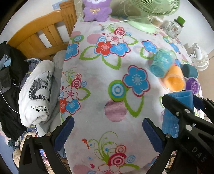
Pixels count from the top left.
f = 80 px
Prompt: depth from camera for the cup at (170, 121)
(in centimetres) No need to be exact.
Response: roughly 9 cm

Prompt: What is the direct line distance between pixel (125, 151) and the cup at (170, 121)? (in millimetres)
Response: roughly 148 mm

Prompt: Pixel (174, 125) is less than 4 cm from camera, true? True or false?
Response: false

